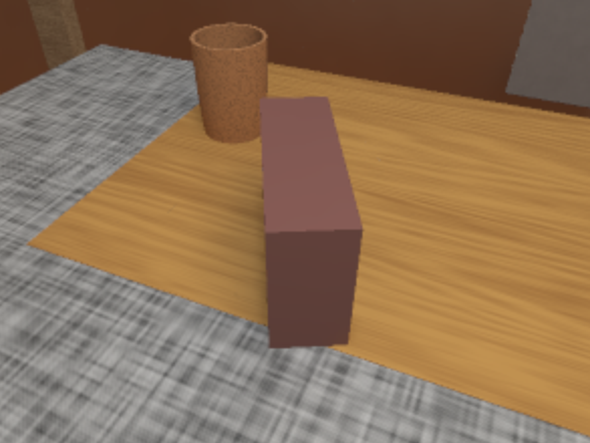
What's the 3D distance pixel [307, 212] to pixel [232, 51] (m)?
0.172
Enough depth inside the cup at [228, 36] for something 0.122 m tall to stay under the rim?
No
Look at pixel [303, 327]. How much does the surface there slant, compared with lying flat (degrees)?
90
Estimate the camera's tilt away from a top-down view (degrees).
51
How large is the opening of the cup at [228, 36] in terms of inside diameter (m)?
0.046
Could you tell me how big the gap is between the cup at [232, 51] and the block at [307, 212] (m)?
0.072
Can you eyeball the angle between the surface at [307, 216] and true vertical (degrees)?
90
